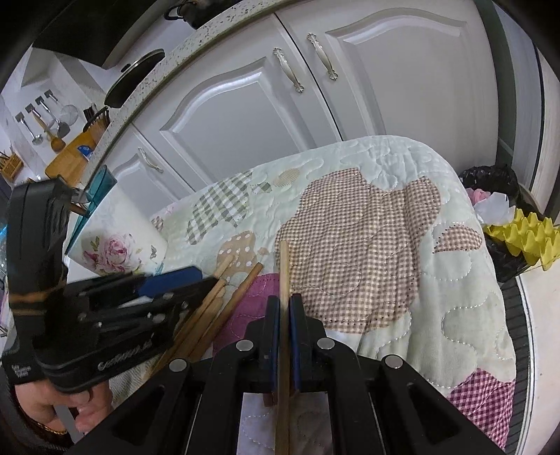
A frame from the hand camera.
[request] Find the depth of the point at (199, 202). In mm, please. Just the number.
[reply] 279
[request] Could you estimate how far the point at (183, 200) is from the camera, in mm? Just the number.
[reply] 325
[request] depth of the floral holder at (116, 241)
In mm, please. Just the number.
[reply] 186
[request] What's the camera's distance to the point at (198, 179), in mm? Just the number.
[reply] 564
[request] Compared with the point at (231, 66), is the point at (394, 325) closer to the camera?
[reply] yes
